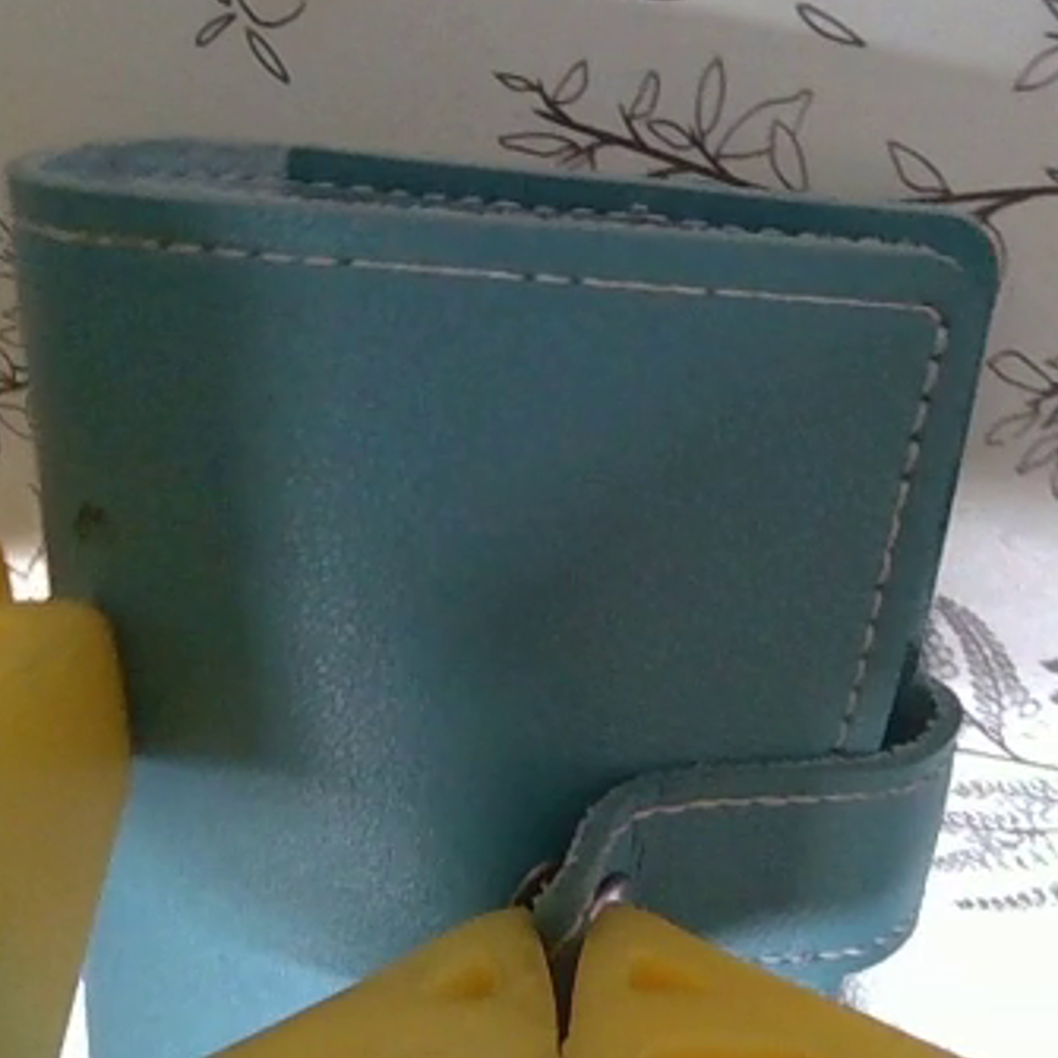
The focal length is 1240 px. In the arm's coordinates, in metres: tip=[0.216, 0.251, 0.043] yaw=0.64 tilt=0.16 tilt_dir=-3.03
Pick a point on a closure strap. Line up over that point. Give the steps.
Closure strap: pixel (787, 841)
Where the gripper would land: (567, 927)
Gap right in the picture ~ 0.017 m
Gap up in the picture ~ 0.006 m
Picture right, in the arm's axes = (cos(yaw), sin(yaw)) = (cos(0.64), sin(0.64)) = (0.802, 0.597)
Picture up, in the arm's axes = (-sin(yaw), cos(yaw)) = (-0.597, 0.802)
Move = gap right * picture right + gap up * picture up = 0.017 * (0.802, 0.597) + 0.006 * (-0.597, 0.802) = (0.010, 0.015) m
New position = tip + move = (0.216, 0.251) + (0.010, 0.015) = (0.226, 0.266) m
Distance to move = sqrt(0.010**2 + 0.015**2) = 0.018 m
Already lined up (within 0.02 m)? 0.018 < 0.02, so yes
